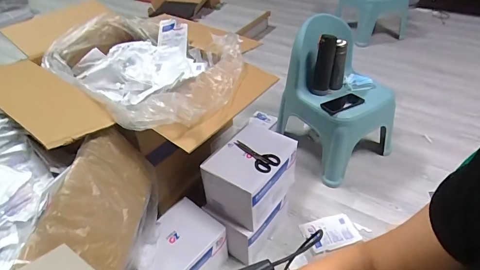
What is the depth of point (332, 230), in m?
1.214
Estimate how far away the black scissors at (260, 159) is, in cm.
102.0
